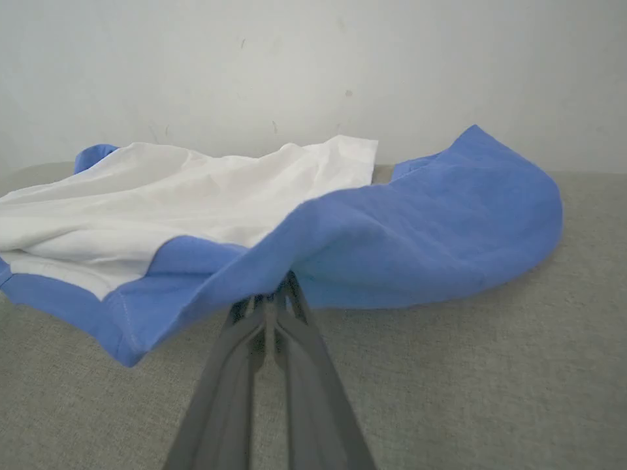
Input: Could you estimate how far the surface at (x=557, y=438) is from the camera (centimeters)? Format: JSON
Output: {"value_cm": 15.6}
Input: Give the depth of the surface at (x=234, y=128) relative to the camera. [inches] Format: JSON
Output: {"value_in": 20.3}
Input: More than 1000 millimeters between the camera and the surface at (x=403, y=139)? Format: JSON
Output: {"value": false}
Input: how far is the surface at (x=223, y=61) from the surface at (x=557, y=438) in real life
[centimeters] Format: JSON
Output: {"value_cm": 50.8}
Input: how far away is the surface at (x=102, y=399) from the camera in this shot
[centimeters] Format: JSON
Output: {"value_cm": 18.1}
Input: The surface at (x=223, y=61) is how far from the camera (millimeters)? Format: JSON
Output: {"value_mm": 445}
